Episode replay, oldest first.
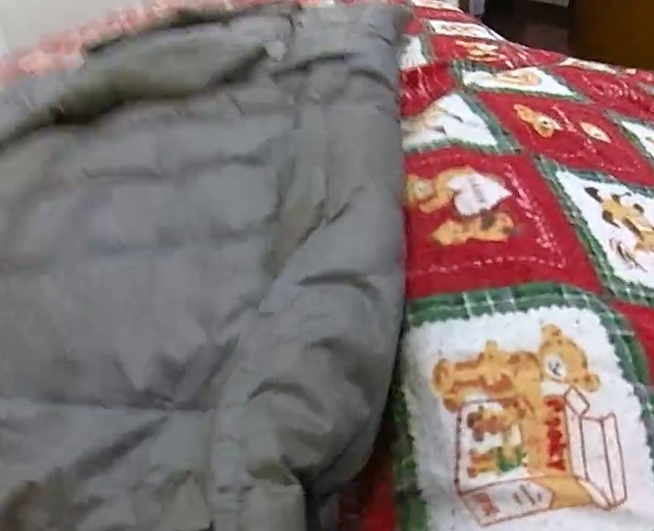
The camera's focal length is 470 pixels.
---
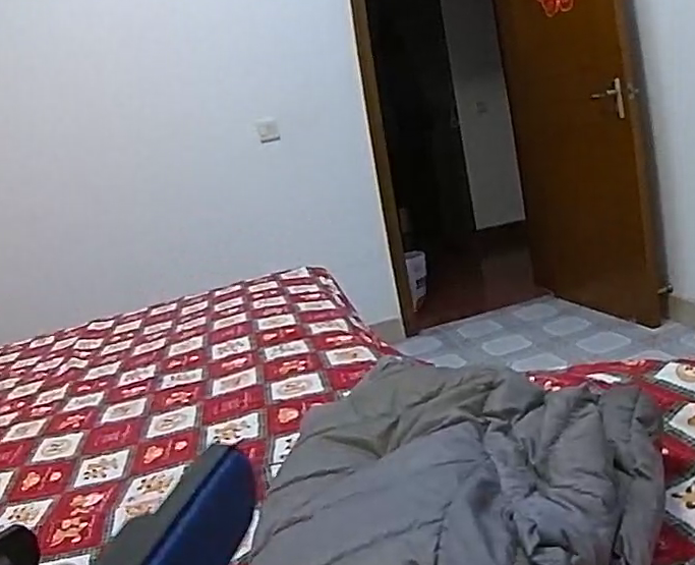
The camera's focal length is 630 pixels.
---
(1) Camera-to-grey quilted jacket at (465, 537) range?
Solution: 19.5 centimeters
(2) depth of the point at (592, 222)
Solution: 233.2 centimeters
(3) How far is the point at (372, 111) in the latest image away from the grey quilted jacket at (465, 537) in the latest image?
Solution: 240.0 centimeters
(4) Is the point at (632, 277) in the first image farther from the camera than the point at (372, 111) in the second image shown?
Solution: No
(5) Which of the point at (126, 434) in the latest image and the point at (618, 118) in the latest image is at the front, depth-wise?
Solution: The point at (126, 434) in the latest image
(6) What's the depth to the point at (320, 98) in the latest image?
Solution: 241.4 centimeters
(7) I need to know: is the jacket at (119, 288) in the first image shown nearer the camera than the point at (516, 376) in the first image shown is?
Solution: No
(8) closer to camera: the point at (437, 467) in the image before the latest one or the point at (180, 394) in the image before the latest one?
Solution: The point at (437, 467) in the image before the latest one
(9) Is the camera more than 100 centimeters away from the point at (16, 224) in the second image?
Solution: Yes
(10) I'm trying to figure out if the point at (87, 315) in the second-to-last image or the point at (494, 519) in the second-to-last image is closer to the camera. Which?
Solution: The point at (494, 519) in the second-to-last image
